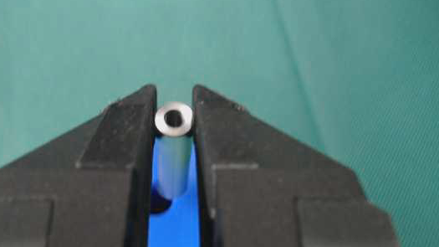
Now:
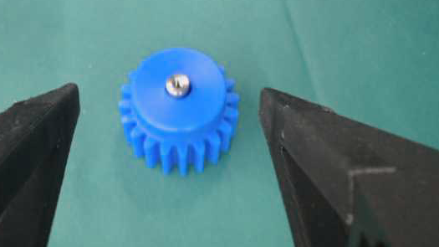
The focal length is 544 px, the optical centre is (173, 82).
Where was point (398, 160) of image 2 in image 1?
on the gripper
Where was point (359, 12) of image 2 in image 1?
[385, 66]
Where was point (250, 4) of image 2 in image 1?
[249, 55]
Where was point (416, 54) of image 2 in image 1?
out of view
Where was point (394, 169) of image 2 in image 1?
on the gripper
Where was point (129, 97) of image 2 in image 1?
hidden
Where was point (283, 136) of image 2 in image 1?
on the gripper
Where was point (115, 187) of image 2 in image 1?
out of view
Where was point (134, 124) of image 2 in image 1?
hidden
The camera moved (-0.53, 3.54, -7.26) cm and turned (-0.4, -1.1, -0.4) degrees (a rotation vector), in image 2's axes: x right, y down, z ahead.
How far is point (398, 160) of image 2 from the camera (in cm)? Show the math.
In image 1: it moves with the camera, so can't triangulate
Estimated depth ≈ 10.0 cm
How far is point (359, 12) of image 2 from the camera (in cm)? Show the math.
In image 1: (385, 66)
Lens distortion: small
Corrected for the turn = (385, 66) rotated by (0.4, 1.1, 0.4) degrees = (397, 64)
Parallax in y = 64 − 12 = 52 px
Pixels from centre = 64 − 82 = -18 px
Depth = (focal length × move down − pixels from centre × move ahead) / parallax = (544 × 3.54 − (-18) × (-7.26)) / 52 = (1925.76 − 130.68) / 52 = 1795.08 / 52 = 34.5 cm
